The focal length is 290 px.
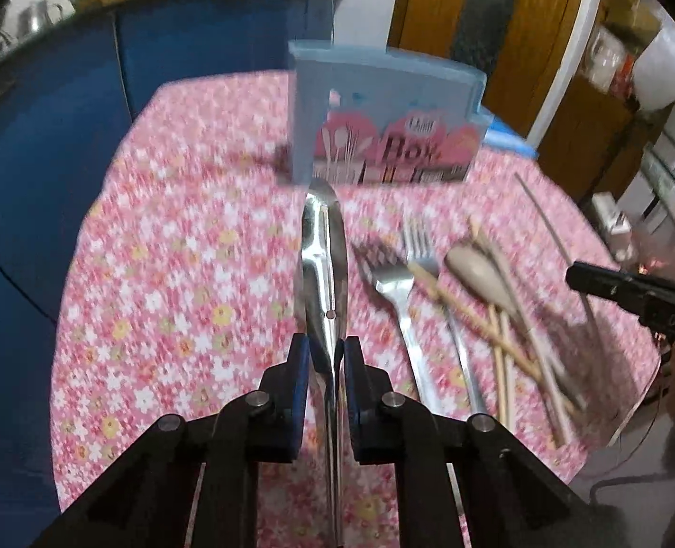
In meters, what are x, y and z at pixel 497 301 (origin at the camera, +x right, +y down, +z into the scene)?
(0.113, 0.020, 0.183)

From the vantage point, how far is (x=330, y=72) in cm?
16.5

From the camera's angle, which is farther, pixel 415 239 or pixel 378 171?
pixel 378 171

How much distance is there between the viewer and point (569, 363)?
0.169m

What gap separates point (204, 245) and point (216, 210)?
36mm

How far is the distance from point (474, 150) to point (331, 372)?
0.836 feet

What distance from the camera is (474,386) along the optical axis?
0.154m

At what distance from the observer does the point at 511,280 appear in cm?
20.3

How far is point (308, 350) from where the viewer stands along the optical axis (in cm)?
11.3

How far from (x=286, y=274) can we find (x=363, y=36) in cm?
155.2

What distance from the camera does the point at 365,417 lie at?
0.074 m

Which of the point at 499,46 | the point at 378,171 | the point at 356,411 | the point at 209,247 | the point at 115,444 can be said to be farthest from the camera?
the point at 499,46

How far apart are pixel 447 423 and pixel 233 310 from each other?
13.1 centimetres

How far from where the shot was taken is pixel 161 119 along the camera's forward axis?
28.6cm

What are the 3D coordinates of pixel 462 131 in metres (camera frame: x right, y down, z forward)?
(0.114, -0.128, 0.224)

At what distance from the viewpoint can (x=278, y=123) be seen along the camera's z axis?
29.6cm

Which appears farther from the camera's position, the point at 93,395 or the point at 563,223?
the point at 563,223

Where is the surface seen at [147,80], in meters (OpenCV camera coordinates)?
(-0.383, -0.393, 0.397)

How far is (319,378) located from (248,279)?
0.286 ft

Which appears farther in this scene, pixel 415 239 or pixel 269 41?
pixel 269 41

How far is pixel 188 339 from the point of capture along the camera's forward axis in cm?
14.8

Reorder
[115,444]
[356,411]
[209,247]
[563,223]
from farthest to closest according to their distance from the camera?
[563,223] > [209,247] > [115,444] > [356,411]

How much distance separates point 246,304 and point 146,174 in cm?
18.4
